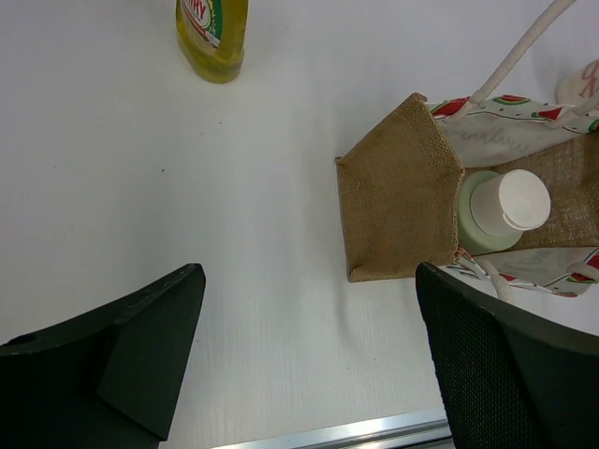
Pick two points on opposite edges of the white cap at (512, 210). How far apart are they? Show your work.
Real span ≈ 4.4 cm
Opposite edges: (501, 176), (519, 232)
Span in the image = √((519 - 501)² + (232 - 176)²) = 59 px
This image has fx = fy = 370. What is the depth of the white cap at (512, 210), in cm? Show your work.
Depth = focal length × real span / span in the image = 370 × 4.4 / 59 = 27.6 cm
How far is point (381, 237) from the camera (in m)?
0.336
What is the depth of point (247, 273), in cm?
36.3
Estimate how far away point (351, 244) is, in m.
0.386
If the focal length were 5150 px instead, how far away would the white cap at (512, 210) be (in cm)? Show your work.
Depth = focal length × real span / span in the image = 5150 × 4.4 / 59 = 384.1 cm
